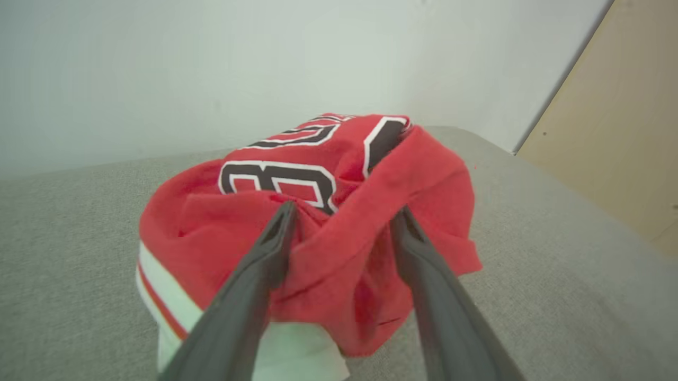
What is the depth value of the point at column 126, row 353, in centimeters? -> around 12.9 cm
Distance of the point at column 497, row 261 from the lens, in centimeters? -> around 25.8 cm
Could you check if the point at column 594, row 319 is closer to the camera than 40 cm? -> yes
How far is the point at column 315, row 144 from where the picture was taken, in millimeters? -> around 126 mm
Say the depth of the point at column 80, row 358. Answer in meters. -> around 0.121 m
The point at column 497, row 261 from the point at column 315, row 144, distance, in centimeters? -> around 23.3 cm
